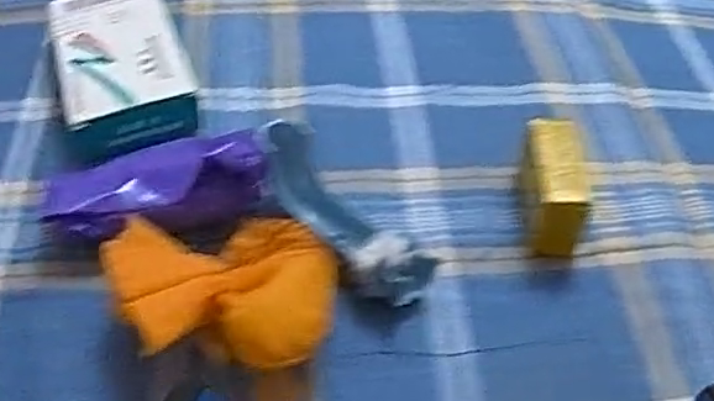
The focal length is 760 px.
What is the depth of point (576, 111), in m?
0.317
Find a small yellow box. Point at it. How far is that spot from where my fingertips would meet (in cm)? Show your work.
Where the fingertips would meet: pixel (464, 391), depth ~ 13.1 cm
Small yellow box: pixel (552, 177), depth ~ 25.2 cm
Ahead = object depth - fingertip depth = 25.2 - 13.1 = 12.1 cm
Right of the fingertips ~ 2.9 cm
Down from the fingertips ~ -4.0 cm
Distance = sqrt(ahead**2 + right**2 + down**2) = sqrt(12.1**2 + 2.9**2 + (-4.0)**2) = 13.1 cm
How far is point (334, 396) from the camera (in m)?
0.212
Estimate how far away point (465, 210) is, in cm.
26.9
